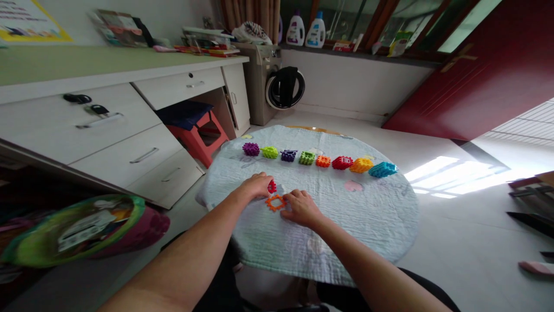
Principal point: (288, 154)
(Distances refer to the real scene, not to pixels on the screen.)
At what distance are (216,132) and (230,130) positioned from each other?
132 millimetres

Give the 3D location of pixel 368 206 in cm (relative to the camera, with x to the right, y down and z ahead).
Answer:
(26.6, 23.1, 44.9)

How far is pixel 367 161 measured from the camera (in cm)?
52.9

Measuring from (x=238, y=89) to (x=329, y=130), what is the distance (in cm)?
130.4

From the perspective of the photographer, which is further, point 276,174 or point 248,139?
point 248,139

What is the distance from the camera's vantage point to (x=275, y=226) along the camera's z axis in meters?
0.36

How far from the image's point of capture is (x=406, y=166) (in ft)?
5.98

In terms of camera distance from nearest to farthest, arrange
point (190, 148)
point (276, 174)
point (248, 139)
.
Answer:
1. point (276, 174)
2. point (248, 139)
3. point (190, 148)

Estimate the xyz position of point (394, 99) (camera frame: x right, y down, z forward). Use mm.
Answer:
(1314, -899, 1664)

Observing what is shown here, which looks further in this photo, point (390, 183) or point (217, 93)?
point (217, 93)

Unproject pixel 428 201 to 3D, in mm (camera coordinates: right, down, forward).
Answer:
(1056, 475, 1009)

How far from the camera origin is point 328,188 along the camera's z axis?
19.06 inches

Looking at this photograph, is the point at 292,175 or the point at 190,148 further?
the point at 190,148

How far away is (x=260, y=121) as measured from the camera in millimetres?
1432

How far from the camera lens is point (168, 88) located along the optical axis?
1.689 feet

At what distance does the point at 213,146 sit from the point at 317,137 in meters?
0.72

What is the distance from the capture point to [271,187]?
17.99 inches

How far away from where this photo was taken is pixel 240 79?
3.186ft

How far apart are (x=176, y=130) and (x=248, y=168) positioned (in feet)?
1.80

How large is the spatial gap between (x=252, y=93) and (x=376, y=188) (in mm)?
1297

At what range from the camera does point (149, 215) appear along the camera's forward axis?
57.6 cm

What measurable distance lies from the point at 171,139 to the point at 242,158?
37.4 centimetres

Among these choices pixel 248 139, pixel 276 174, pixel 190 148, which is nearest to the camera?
pixel 276 174
